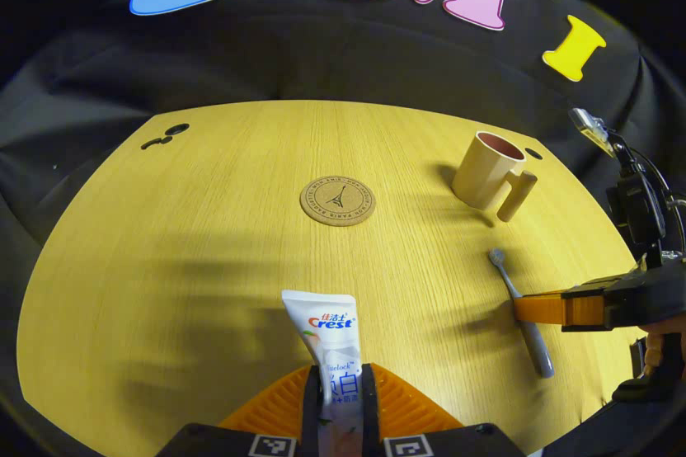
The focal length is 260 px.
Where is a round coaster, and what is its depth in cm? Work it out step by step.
Pixel: (337, 200)
Edge pixels: (300, 201), (374, 201)
Size in the image = 374 − 300 = 74 px
Actual size ≈ 9.3 cm
Depth = focal length × actual size ÷ size in the image = 260 × 9.3 ÷ 74 = 32.7 cm
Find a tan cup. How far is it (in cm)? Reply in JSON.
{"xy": [495, 159], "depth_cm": 26.6}
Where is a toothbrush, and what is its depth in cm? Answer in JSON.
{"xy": [531, 335], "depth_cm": 21.7}
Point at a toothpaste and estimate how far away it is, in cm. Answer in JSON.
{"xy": [322, 314], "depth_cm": 13.1}
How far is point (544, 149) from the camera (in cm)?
54.5
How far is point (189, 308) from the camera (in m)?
0.215
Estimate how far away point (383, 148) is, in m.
0.412
